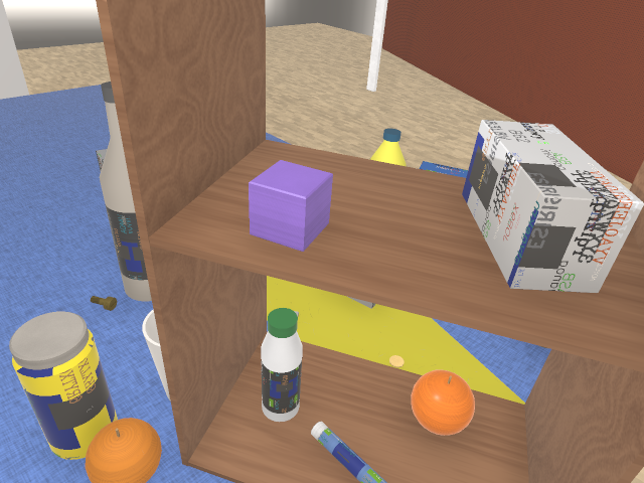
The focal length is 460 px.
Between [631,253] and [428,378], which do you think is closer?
[631,253]

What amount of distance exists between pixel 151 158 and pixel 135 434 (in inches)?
11.07

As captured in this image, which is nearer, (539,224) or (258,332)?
(539,224)

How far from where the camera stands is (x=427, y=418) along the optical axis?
493 mm

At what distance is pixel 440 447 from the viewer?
19.96 inches

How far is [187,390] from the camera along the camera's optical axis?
438mm

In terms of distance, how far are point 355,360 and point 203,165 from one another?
345mm

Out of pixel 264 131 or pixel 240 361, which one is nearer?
pixel 264 131

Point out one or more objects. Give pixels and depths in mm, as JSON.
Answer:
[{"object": "box", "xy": [546, 207], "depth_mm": 265}, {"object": "jar", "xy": [62, 380], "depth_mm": 414}, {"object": "bolt", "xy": [106, 302], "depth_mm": 651}, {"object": "block", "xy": [290, 204], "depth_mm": 303}]

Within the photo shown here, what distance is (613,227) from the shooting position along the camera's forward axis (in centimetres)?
27.3

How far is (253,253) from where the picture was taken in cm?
31.5

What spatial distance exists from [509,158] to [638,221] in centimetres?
14.2

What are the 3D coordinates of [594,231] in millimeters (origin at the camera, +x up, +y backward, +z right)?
(6, -274, 163)

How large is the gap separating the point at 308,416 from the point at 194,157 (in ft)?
1.071

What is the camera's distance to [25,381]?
410 mm

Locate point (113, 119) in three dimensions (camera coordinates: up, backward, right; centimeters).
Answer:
(14.5, -55.2, -24.7)

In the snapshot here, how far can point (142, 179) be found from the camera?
11.85 inches

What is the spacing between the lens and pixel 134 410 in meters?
0.532
